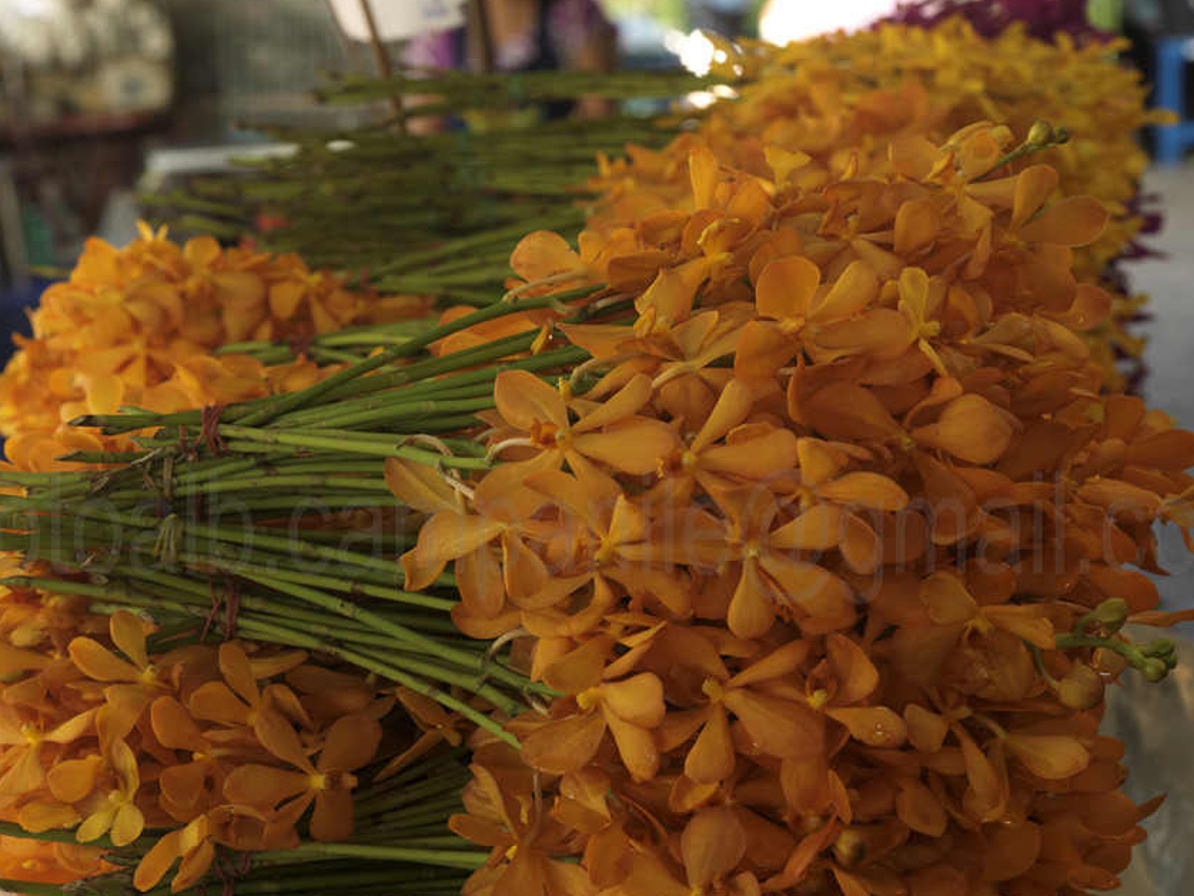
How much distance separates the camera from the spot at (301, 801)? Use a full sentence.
Measured from the camera, the spot at (301, 801) is 52.9 centimetres away.

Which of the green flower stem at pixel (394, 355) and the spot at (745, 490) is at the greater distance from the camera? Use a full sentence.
When the green flower stem at pixel (394, 355) and the spot at (745, 490) are compared by camera distance, the farther is the green flower stem at pixel (394, 355).

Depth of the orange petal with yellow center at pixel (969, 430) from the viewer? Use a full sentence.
The depth at the orange petal with yellow center at pixel (969, 430) is 45.4 centimetres.

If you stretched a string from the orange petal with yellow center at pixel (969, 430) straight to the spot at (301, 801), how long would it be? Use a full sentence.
Measured in 3D, the distance from the orange petal with yellow center at pixel (969, 430) to the spot at (301, 801) is 23.6 centimetres.

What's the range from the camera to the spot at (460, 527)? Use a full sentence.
In this image, the depth of the spot at (460, 527) is roughly 46.9 centimetres.

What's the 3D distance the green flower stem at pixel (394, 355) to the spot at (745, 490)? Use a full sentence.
Between the green flower stem at pixel (394, 355) and the spot at (745, 490), the distance is 13.3 centimetres.

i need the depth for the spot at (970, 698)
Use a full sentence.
Relative to the camera, the spot at (970, 698) sits at a depth of 47.8 centimetres.

